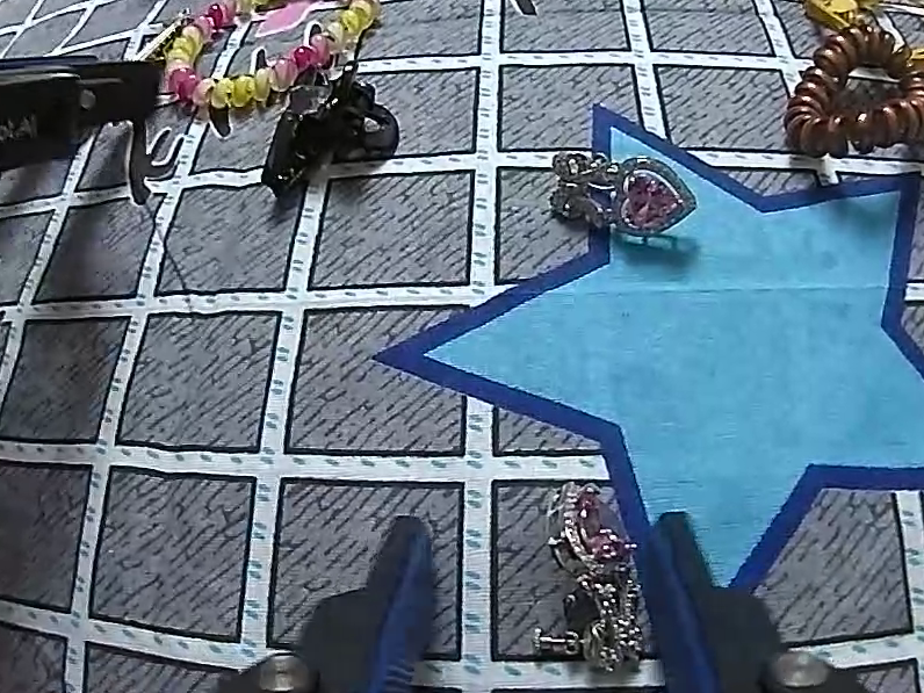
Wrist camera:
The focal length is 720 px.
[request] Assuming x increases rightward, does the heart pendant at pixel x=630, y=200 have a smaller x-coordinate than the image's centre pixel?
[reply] No
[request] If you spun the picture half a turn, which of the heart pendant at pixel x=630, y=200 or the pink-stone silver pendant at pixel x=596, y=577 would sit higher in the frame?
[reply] The pink-stone silver pendant
